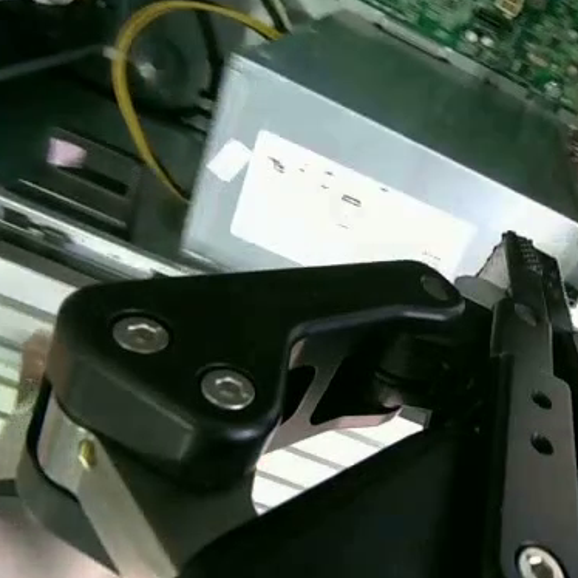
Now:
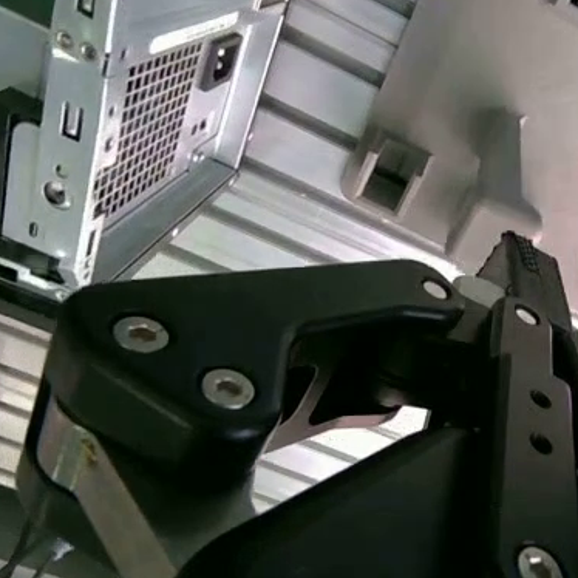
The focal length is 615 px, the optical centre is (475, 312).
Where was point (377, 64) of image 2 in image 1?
out of view
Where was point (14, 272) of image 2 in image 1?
hidden
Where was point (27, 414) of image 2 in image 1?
hidden
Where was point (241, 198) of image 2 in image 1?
hidden
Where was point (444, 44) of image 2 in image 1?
out of view
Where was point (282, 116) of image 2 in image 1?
hidden
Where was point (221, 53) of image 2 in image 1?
hidden
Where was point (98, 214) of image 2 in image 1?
hidden
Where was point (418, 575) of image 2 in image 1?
on the gripper
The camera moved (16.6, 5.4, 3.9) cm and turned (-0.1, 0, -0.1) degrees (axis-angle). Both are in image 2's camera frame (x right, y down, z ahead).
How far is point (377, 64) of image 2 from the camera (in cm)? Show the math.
In image 1: out of view, so can't triangulate
Depth ≈ 32.8 cm
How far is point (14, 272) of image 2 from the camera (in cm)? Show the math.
In image 1: hidden, so can't triangulate
Depth ≈ 21.1 cm
